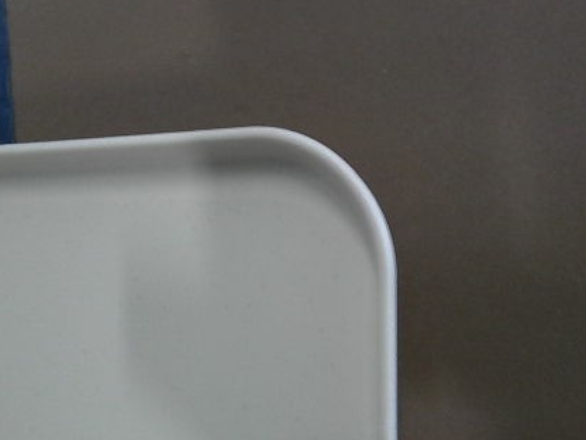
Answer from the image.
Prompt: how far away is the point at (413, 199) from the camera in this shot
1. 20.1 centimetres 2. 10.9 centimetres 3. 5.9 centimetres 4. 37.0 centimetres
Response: 1

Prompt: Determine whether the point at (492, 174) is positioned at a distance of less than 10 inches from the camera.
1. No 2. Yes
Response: 2

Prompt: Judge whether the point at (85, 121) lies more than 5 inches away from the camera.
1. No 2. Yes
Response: 2

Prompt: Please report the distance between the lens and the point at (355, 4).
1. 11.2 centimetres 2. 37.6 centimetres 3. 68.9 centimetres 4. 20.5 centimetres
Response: 4

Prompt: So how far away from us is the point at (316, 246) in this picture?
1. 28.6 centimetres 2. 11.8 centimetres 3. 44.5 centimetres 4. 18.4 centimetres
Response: 4

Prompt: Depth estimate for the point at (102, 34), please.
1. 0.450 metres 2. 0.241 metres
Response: 2

